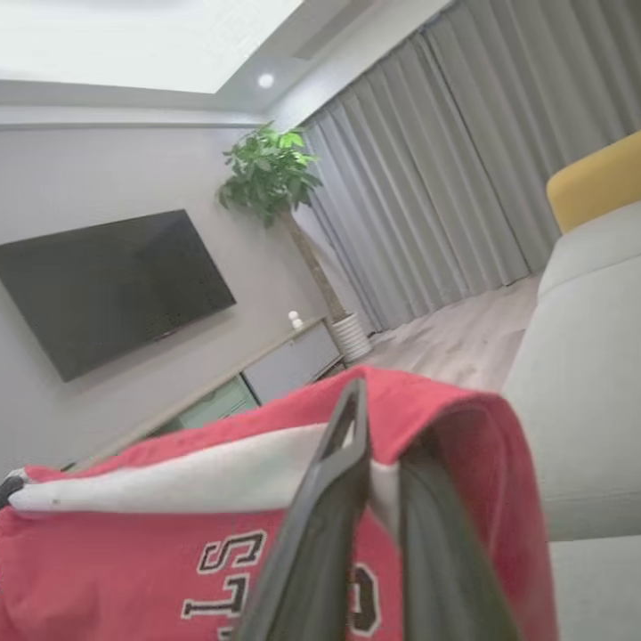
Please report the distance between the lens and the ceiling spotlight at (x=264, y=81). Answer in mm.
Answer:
3626 millimeters
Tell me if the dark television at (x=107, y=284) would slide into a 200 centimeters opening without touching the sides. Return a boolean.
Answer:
True
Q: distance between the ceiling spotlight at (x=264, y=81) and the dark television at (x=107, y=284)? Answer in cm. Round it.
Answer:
232 centimeters
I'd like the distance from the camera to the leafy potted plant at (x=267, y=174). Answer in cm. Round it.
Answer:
336 centimeters
